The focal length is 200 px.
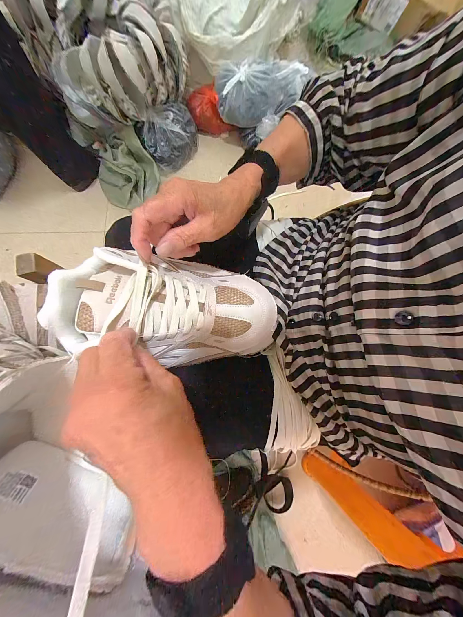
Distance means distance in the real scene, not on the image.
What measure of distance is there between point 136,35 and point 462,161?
96.3cm

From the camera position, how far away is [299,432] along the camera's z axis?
0.290 meters

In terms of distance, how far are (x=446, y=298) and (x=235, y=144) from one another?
3.289 ft

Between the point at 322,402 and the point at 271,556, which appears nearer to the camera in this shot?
the point at 322,402

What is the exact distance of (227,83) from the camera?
2.341 ft

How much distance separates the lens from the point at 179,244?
202 mm

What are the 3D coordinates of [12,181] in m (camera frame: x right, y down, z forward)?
(-0.884, -0.514, 0.828)

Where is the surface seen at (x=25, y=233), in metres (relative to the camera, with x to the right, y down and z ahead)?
(-0.814, -0.298, 0.809)

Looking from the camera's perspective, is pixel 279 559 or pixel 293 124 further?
pixel 279 559

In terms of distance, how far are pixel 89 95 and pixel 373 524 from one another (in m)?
1.411

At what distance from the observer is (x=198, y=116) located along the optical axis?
839 mm

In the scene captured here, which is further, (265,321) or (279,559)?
(279,559)

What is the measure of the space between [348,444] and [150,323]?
297 millimetres

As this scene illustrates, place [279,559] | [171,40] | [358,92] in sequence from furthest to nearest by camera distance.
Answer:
[171,40] > [279,559] > [358,92]

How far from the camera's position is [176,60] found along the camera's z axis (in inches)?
27.53

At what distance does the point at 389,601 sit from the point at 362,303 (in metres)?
0.223

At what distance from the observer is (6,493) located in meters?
0.153

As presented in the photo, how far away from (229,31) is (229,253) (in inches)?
38.62

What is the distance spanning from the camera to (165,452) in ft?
0.389

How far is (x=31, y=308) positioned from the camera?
0.999ft

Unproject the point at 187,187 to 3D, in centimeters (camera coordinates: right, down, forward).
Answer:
(-3.9, -10.7, 18.1)

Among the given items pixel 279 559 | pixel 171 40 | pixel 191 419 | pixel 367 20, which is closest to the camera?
pixel 191 419

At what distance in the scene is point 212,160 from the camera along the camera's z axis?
0.889 m
